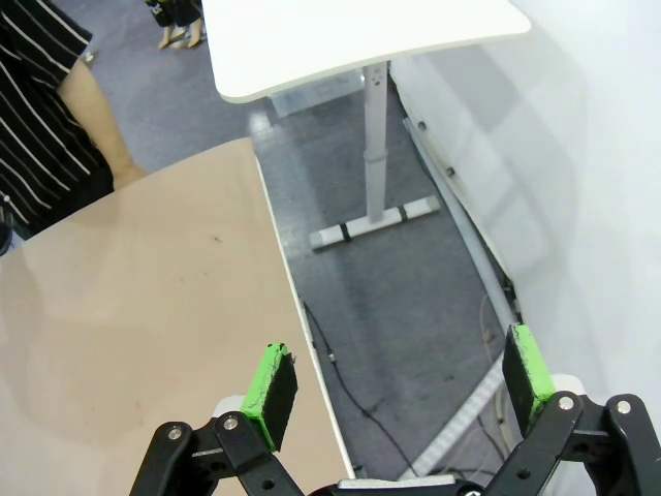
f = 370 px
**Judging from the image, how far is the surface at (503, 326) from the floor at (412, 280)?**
32 cm.

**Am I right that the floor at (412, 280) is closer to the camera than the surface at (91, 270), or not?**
No.

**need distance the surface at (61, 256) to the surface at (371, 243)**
92 cm.

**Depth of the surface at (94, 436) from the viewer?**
34 cm.

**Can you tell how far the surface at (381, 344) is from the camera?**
108 cm.

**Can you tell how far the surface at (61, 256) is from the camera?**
42 cm.

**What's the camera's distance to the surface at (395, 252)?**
118 cm.

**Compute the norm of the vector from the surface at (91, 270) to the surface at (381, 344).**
84 cm.

